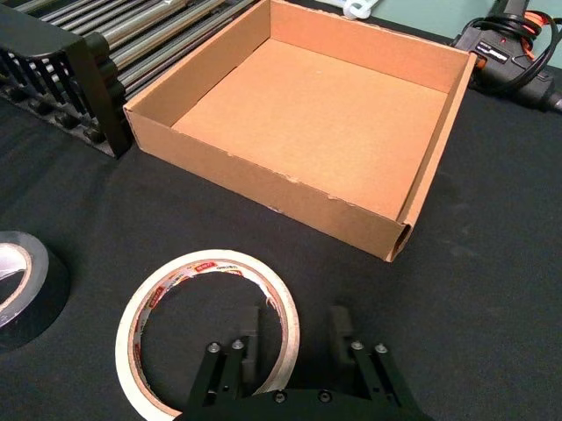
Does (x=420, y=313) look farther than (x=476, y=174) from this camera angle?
No

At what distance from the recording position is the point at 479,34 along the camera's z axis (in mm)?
293

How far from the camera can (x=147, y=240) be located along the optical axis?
0.704 ft

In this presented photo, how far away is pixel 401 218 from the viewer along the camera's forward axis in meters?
0.198

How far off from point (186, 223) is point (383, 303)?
13.0 cm

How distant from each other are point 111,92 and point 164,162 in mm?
57

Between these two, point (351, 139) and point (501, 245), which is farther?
point (351, 139)

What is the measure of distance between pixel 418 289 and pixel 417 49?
21.8 cm

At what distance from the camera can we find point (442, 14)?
361mm

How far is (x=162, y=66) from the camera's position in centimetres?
25.7

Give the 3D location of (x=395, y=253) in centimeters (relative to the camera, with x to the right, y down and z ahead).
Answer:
(6.5, 2.2, 20.0)

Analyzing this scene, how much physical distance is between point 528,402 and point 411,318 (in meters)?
0.063

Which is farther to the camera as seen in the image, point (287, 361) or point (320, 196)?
point (320, 196)

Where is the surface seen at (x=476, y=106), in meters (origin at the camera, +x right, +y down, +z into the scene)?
(0.170, -0.096, 0.302)

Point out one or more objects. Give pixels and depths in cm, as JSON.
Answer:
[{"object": "silver tape", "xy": [19, 290], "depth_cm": 16.7}, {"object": "white tape", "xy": [168, 294], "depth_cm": 19.4}]

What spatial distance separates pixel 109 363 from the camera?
0.172m

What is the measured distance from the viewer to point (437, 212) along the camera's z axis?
232mm

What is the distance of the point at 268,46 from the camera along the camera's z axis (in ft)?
1.155
